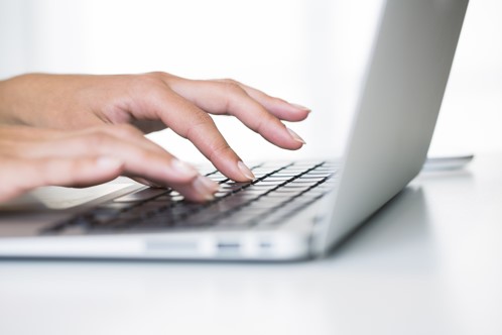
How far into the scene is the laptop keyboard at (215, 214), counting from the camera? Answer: Maybe 24.8 in.
